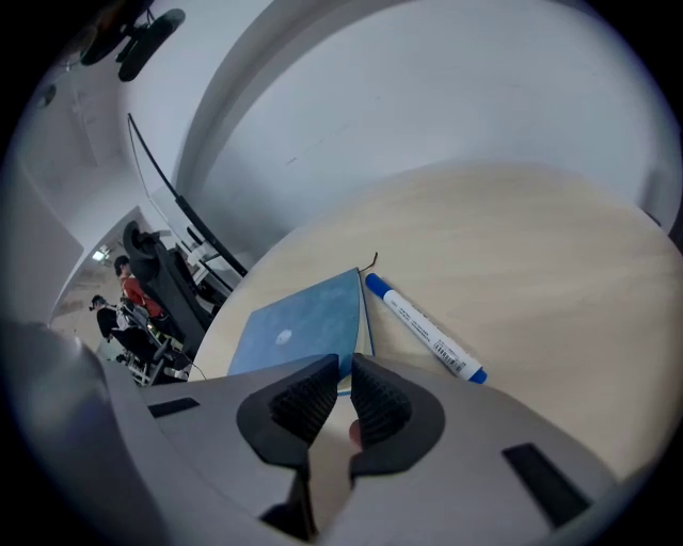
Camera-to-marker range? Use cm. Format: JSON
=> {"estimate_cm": 11.9}
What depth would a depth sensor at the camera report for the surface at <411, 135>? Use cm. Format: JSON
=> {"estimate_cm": 45.5}
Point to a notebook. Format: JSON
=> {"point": [299, 326]}
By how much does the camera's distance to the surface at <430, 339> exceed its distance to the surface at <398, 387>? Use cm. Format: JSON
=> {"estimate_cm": 5.0}
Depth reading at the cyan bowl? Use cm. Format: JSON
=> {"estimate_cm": null}
